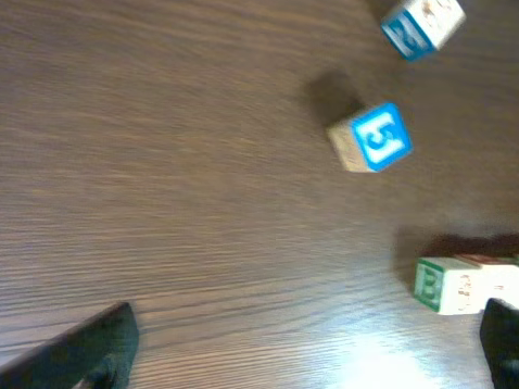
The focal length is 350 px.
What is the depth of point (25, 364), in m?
0.062
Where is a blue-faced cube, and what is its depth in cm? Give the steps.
Pixel: (369, 138)
Edge pixels: (339, 156), (404, 125)
Size in pixels = √((404 − 339)² + (156 − 125)²) = 72 px
True size ≈ 4.2 cm
Distance from the camera = focal length × true size ÷ size in pixels = 350 × 4.2 ÷ 72 = 20.4 cm
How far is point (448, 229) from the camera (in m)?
0.256
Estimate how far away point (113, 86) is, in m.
0.179
